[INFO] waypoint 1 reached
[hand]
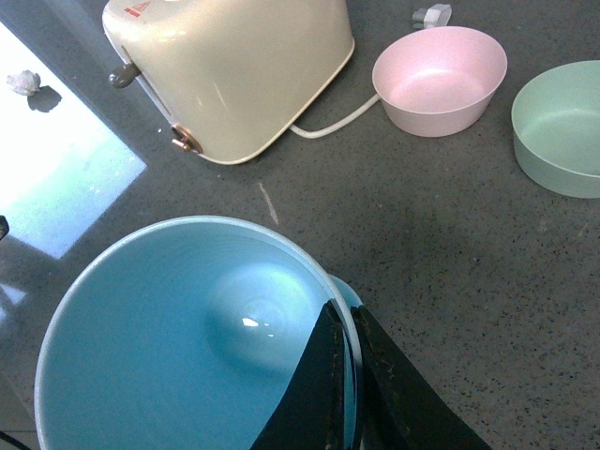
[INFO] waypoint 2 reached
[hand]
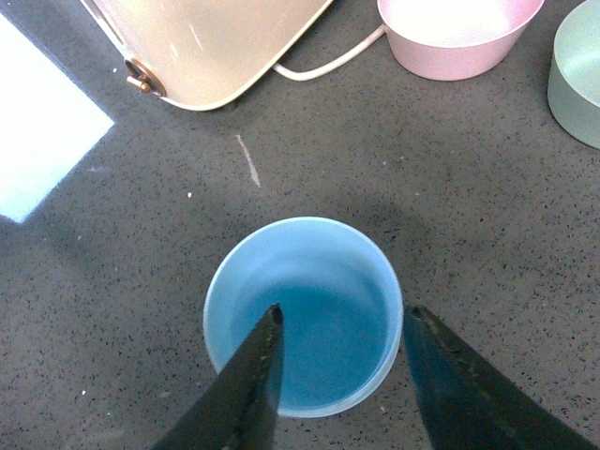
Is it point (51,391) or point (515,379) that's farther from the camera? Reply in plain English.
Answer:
Farther: point (51,391)
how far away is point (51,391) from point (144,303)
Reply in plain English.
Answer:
I'd say 0.086 m.
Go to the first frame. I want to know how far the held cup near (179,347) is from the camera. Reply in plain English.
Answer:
I'd say 0.143 m.
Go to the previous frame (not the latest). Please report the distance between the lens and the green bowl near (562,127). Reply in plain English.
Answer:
The camera is 0.320 m from the green bowl near (562,127).
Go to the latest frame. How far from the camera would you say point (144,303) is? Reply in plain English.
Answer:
Point (144,303) sits about 0.269 m away.
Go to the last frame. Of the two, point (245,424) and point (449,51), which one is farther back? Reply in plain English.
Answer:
Point (449,51), I'd say.
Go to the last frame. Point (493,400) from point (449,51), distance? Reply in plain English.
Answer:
Around 0.252 m, point to point.
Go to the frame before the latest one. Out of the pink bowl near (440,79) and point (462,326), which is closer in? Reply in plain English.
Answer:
Point (462,326) is closer to the camera.
